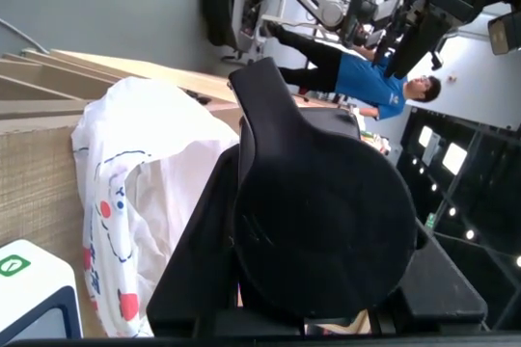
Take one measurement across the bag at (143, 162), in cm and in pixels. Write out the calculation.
True span ≈ 22.7 cm
Edge pixels: (88, 288), (177, 88)
Apparent span = √((177 − 88)² + (288 − 88)²) = 219 px
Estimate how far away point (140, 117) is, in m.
0.279
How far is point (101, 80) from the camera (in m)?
0.789
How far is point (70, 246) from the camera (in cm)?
29.7
